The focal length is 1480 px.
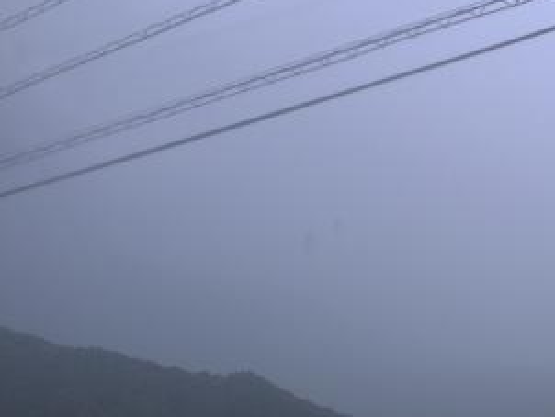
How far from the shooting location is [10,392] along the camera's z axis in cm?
7501

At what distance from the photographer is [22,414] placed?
2792 inches

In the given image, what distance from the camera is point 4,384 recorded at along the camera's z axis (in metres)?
76.6

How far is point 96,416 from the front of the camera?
7828 cm

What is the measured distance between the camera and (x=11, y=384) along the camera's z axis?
7717cm

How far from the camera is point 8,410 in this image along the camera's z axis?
70103mm
